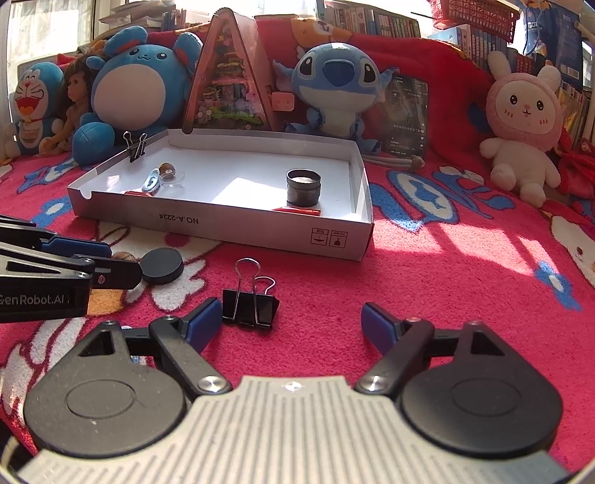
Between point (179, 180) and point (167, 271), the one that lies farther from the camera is point (179, 180).
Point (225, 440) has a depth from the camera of 0.039 metres.
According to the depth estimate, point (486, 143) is 0.406 metres from the camera.
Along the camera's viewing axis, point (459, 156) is 0.443 metres out.
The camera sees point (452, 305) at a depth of 0.173 metres.
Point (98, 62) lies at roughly 0.351 metres from the camera.
